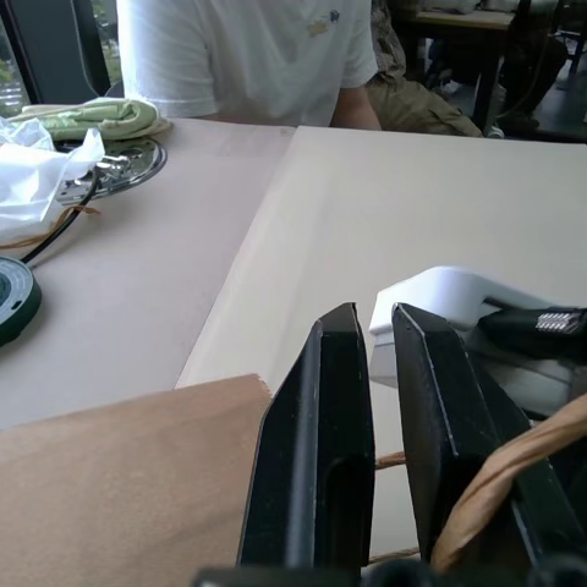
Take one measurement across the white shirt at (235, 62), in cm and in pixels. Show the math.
True size ≈ 41.9 cm
Edge pixels: (122, 62), (376, 62)
Size in pixels = 376 - 122 = 254 px
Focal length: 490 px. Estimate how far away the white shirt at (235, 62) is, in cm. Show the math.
Distance from the camera = focal length × true size / size in pixels = 490 × 41.9 / 254 = 80.8 cm
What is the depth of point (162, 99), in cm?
69.7
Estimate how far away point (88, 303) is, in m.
0.351
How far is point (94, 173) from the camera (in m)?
0.484
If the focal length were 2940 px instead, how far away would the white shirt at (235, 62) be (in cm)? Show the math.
Distance from the camera = focal length × true size / size in pixels = 2940 × 41.9 / 254 = 485.0 cm
